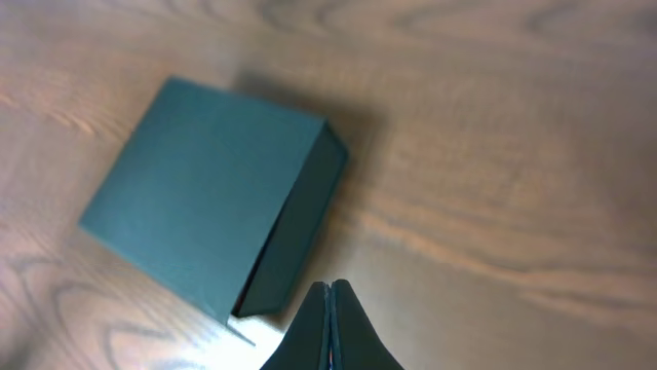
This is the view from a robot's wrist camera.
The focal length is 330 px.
How far must you still advance to be level with the teal cardboard cookie box near (206, 209)?
7.2 inches
Lateral shift needed to align the end effector with the teal cardboard cookie box near (206, 209)?
left by 4.1 inches
